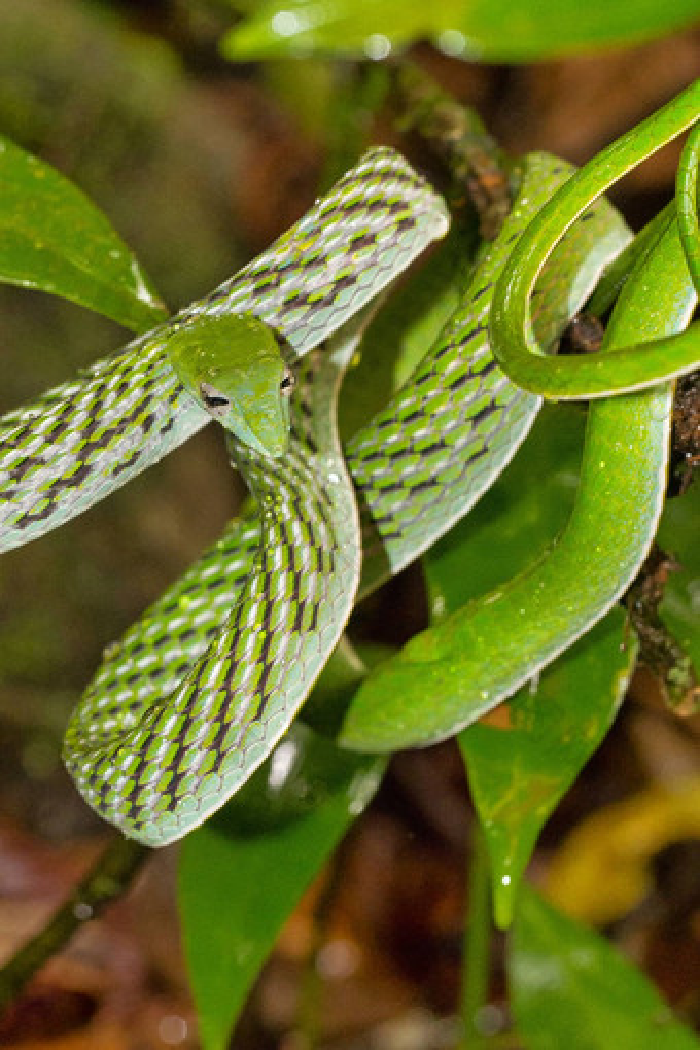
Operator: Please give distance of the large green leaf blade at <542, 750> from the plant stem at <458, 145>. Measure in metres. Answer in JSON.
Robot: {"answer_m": 0.110}
